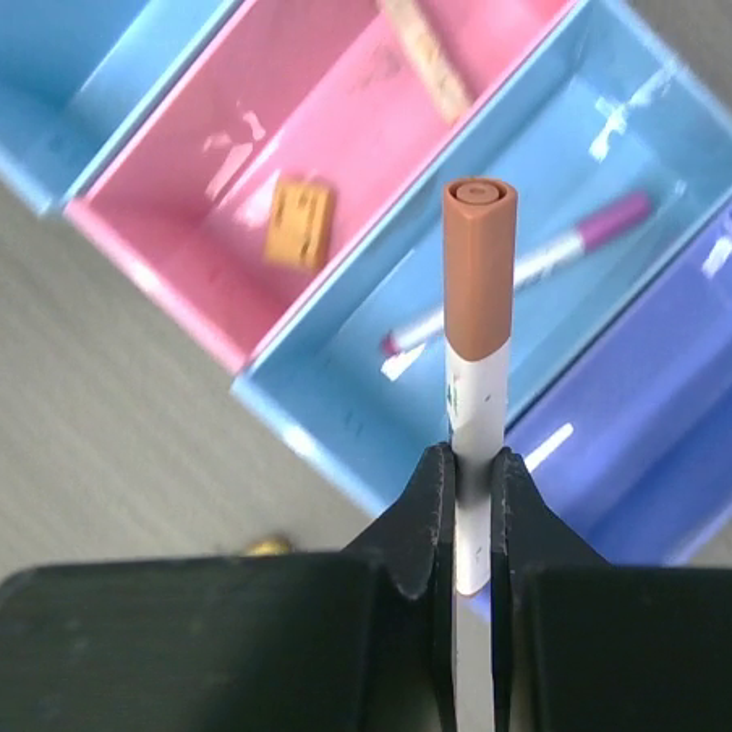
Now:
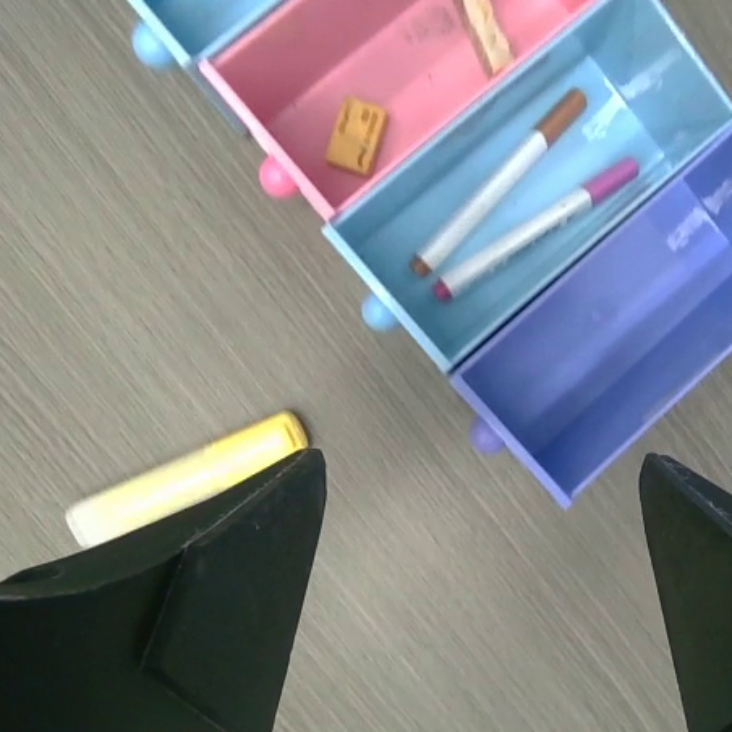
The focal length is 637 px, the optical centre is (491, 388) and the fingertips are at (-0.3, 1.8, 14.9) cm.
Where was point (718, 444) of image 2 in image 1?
out of view
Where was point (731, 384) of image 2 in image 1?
out of view
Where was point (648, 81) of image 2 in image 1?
[649, 101]
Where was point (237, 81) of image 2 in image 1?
[124, 209]
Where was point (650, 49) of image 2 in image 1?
[639, 68]
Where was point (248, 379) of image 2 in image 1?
[223, 504]
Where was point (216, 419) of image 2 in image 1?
[194, 549]
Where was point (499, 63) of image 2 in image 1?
[454, 112]
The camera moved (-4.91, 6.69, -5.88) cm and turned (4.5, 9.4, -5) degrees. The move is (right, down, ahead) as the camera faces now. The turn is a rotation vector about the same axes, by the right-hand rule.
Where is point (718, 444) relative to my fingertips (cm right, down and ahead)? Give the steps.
In image 1: out of view, so can't triangulate
Depth by eye ≈ 35.3 cm
Right of the camera = (x - centre x) · depth / focal length = (718 - 491) · 35.3 / 637 = 12.6 cm
Down from the camera = (y - centre y) · depth / focal length = (444 - 388) · 35.3 / 637 = 3.1 cm
Offset = (right, down, depth) - fingertips = (12.6, 3.1, 35.3) - (-0.3, 1.8, 14.9) = (12.9, 1.3, 20.4) cm
Between the fingers? no
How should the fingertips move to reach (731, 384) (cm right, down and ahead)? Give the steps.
In image 1: out of view, so can't triangulate
Depth by eye ≈ 35.1 cm
Right of the camera = (x - centre x) · depth / focal length = (731 - 491) · 35.1 / 637 = 13.2 cm
Down from the camera = (y - centre y) · depth / focal length = (384 - 388) · 35.1 / 637 = -0.2 cm
Offset = (right, down, depth) - fingertips = (13.2, -0.2, 35.1) - (-0.3, 1.8, 14.9) = (13.5, -2.0, 20.2) cm
Between the fingers? no
